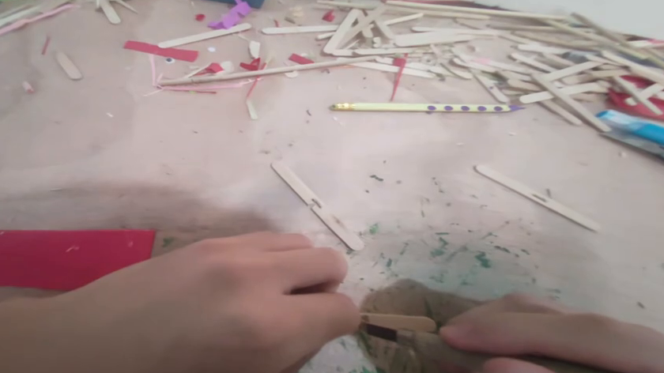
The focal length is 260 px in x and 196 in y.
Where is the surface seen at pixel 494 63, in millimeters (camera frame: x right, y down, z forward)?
(145, -155, 292)

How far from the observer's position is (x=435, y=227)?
0.652ft

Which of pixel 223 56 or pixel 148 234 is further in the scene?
pixel 223 56

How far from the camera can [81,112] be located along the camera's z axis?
0.463ft

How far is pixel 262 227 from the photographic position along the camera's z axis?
0.158m

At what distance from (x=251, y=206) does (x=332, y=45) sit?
0.214 metres

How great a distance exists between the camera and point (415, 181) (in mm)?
211

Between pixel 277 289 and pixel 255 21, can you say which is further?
pixel 255 21

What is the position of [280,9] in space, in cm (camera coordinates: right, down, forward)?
(-5.2, -23.9, 24.8)

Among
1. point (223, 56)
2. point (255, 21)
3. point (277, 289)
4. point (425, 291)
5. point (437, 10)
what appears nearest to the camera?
point (277, 289)

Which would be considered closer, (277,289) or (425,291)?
(277,289)

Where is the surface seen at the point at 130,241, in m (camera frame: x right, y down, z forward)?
(-0.116, 0.044, 0.125)

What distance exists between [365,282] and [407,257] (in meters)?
0.035

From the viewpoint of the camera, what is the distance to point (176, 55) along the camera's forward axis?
0.188 meters

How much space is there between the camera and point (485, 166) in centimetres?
23.6

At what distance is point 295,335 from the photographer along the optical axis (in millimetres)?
79

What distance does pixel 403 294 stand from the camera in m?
0.172

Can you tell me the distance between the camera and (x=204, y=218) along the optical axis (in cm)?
14.7

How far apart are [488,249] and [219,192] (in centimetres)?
18.2

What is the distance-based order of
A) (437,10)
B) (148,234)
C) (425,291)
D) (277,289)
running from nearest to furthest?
1. (277,289)
2. (148,234)
3. (425,291)
4. (437,10)

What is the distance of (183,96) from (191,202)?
11.5 cm

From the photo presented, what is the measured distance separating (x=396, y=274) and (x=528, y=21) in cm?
39.5

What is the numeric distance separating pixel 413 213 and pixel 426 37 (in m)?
0.245
